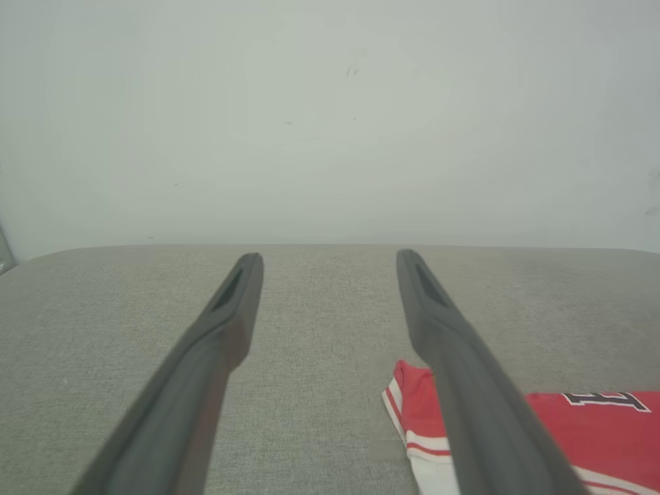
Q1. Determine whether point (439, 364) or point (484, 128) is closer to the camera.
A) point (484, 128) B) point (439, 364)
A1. B) point (439, 364)

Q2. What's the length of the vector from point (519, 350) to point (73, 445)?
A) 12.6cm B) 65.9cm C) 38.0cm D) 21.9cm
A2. C) 38.0cm

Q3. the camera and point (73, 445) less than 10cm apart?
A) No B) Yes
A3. A) No

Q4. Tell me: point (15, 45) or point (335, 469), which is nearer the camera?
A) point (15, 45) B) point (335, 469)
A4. B) point (335, 469)

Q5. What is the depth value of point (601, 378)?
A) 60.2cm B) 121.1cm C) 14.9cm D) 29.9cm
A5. D) 29.9cm

